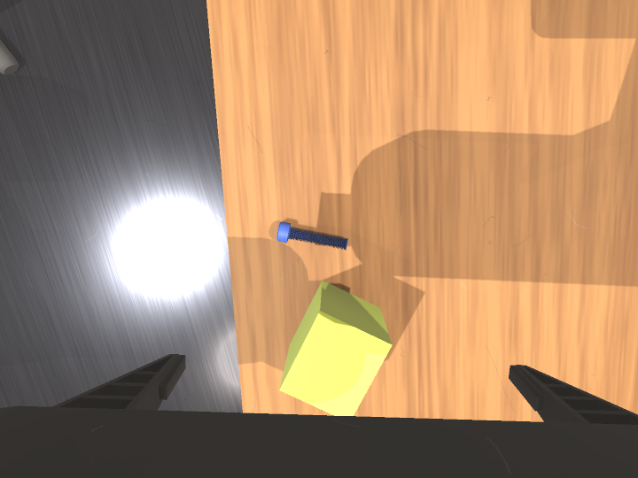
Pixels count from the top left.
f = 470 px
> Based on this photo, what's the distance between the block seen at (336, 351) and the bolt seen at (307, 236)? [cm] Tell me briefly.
That's roughly 5.6 centimetres.
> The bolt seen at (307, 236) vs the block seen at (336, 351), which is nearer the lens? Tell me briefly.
Closer: the block
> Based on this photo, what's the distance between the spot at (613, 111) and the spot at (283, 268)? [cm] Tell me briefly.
About 16.6 centimetres apart.
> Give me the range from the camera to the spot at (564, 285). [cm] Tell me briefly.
It's about 22.2 centimetres away.
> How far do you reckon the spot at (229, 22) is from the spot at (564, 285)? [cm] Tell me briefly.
I get 19.6 centimetres.
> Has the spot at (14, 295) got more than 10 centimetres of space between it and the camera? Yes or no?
yes
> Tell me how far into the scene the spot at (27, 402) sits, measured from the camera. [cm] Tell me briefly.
The camera is 24.2 centimetres from the spot at (27, 402).
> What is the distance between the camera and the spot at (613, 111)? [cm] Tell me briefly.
It's roughly 20.7 centimetres from the lens.
